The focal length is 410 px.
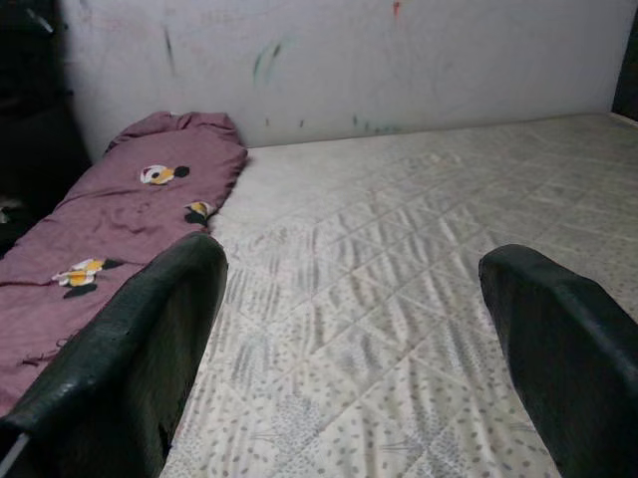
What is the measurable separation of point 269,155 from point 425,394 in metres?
1.00

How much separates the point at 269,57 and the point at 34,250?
874 millimetres

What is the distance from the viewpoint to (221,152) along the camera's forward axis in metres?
1.23

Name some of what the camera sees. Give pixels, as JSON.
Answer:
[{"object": "marked white wall", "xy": [349, 60]}]

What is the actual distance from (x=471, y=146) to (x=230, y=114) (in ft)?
2.62

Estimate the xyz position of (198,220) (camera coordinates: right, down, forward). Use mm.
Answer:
(-275, -36, 917)

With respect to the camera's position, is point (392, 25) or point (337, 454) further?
point (392, 25)

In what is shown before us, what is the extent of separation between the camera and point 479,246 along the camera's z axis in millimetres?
765

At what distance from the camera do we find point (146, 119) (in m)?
1.37

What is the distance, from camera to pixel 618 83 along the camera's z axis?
129.3 centimetres

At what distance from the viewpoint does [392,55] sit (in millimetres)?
1298

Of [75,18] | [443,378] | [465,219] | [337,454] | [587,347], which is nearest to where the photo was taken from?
[587,347]

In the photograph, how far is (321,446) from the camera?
460 mm

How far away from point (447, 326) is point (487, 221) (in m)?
0.33

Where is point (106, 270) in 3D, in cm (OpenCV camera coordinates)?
(-42.9, 6.8, 81.1)

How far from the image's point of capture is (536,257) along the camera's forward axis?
0.294 feet

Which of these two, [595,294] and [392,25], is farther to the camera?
[392,25]

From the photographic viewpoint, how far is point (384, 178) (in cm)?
108.0
